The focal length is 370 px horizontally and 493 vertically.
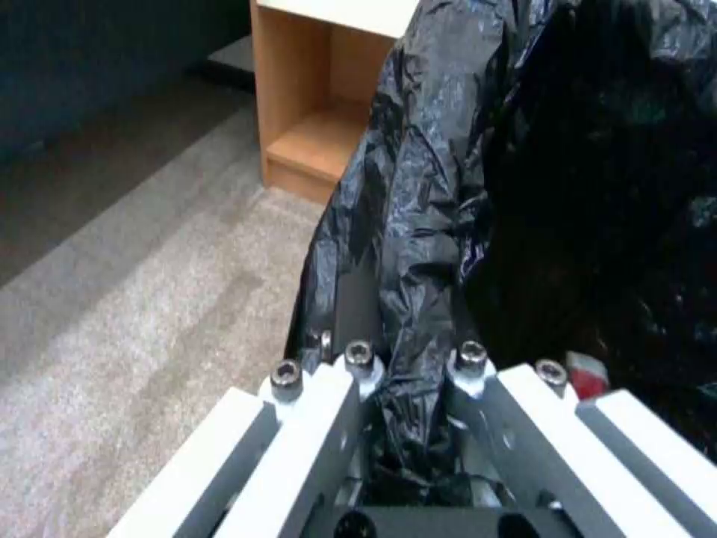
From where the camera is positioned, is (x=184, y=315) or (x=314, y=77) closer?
(x=184, y=315)

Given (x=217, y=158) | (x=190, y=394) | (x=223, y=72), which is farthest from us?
(x=223, y=72)

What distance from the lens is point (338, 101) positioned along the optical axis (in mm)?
936

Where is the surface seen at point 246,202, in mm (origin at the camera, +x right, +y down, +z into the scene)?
(-231, -101, 755)

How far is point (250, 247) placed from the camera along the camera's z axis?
0.672 metres

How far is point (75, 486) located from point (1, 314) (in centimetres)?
27.7

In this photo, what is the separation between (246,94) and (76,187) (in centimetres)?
49.9

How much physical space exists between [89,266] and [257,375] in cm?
34.3

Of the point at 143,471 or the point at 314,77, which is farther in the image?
the point at 314,77

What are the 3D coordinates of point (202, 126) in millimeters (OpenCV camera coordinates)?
(-402, -271, 933)

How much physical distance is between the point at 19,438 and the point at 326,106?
2.427 feet

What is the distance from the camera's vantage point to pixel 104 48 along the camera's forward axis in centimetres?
51.0

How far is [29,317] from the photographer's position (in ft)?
1.742

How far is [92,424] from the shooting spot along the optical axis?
0.444 metres

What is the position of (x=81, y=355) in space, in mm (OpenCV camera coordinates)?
(-387, 92, 502)

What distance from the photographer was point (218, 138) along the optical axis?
35.56 inches

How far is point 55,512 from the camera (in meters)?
0.383

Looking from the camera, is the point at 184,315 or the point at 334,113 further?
the point at 334,113

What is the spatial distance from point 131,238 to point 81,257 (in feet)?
0.256

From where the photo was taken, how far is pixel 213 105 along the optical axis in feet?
3.340

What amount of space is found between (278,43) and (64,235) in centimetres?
47.0

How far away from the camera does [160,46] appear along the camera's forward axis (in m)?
0.599

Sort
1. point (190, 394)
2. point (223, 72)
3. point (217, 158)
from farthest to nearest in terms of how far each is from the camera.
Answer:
point (223, 72) > point (217, 158) > point (190, 394)
